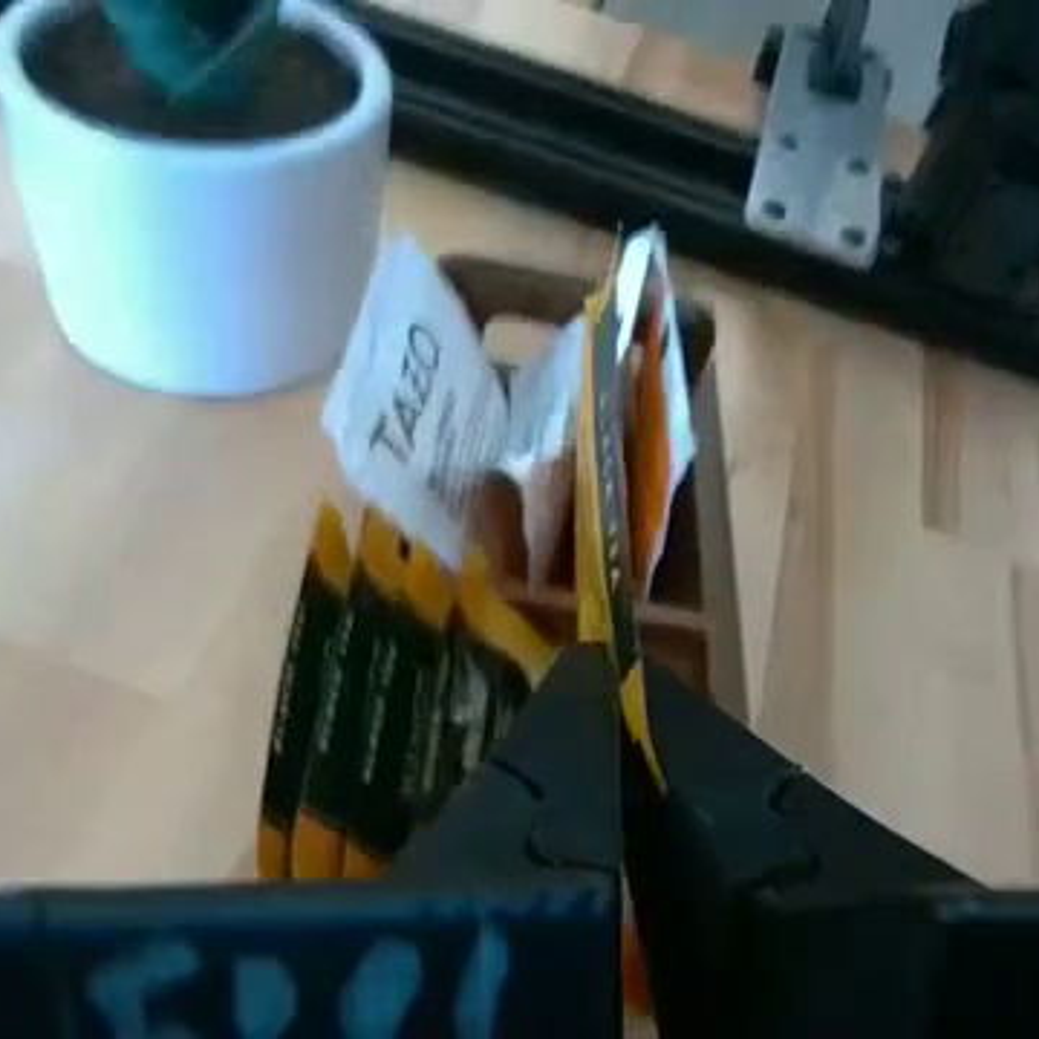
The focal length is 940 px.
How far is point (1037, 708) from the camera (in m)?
0.26
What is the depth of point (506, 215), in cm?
34.8
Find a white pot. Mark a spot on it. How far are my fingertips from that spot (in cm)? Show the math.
Where the fingertips would meet: at (625, 691), depth ~ 11.0 cm
White pot: at (206, 235), depth ~ 22.4 cm
Ahead = object depth - fingertip depth = 22.4 - 11.0 = 11.4 cm
Right of the fingertips ~ -9.0 cm
Down from the fingertips ~ -9.0 cm
Straight-line distance = sqrt(ahead**2 + right**2 + down**2) = sqrt(11.4**2 + (-9.0)**2 + (-9.0)**2) = 17.1 cm
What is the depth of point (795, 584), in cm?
26.6
